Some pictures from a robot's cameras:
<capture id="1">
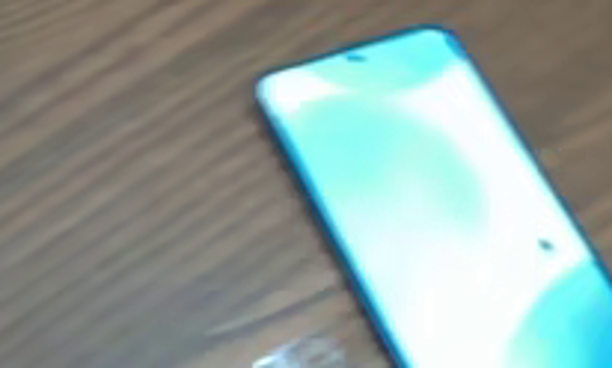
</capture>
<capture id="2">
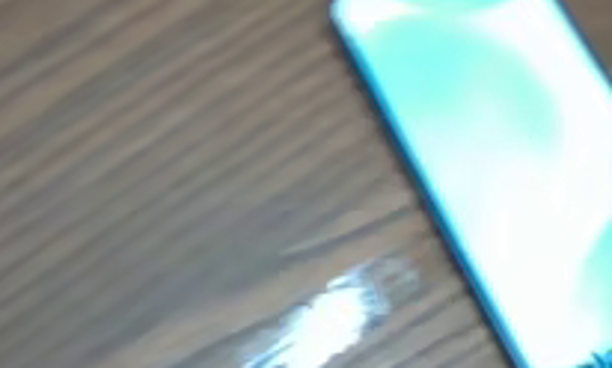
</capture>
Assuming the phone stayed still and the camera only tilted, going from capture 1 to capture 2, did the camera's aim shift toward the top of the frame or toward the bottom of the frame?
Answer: toward the bottom of the frame
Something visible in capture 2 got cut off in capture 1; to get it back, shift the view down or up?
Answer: down
